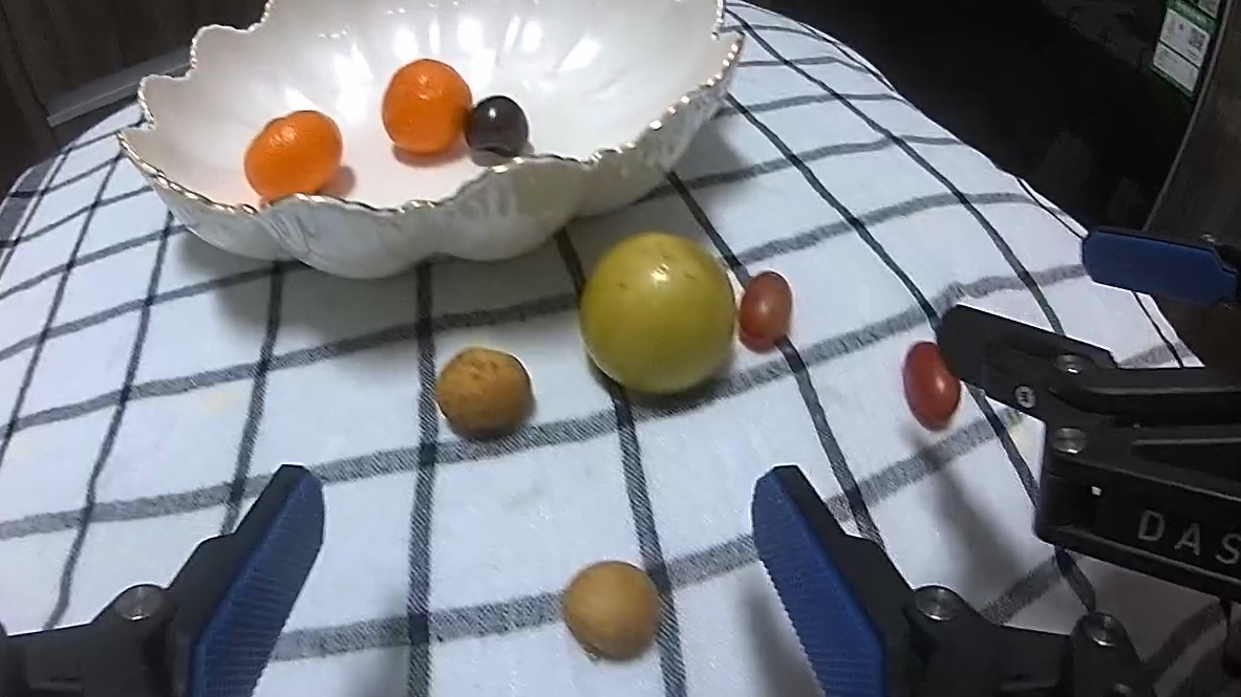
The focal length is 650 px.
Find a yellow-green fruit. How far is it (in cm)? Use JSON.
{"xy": [658, 312], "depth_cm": 17.5}
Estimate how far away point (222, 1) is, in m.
0.63
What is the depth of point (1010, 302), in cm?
20.2
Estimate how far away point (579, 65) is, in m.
0.35
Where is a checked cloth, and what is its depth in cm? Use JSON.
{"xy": [126, 428], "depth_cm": 19.9}
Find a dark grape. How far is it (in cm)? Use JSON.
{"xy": [495, 126], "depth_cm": 27.6}
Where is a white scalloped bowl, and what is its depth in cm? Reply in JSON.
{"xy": [629, 176], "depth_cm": 21.3}
